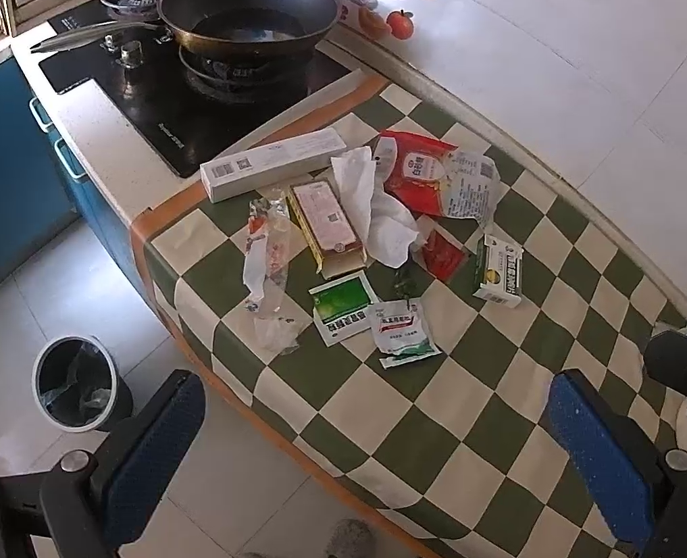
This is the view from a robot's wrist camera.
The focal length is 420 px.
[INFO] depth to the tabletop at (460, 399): 464 mm.
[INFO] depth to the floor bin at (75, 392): 917 mm.
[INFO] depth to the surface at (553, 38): 489 mm.
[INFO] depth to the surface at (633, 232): 601 mm.
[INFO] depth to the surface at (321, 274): 506 mm.
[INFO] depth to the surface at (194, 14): 594 mm.
